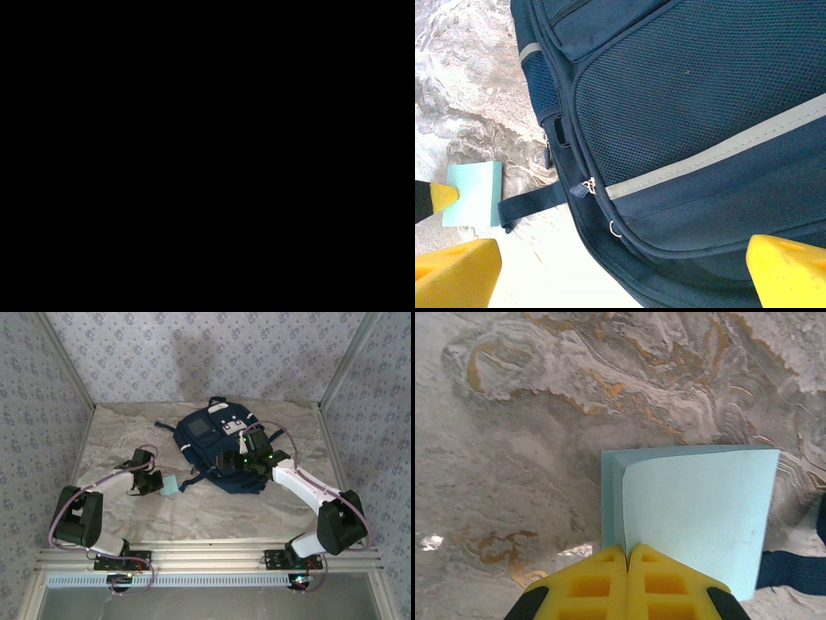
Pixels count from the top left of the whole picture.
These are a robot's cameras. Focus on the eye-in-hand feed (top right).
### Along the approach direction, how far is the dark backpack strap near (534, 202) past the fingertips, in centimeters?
~15.1 cm

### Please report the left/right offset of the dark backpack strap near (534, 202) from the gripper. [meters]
left 0.096 m

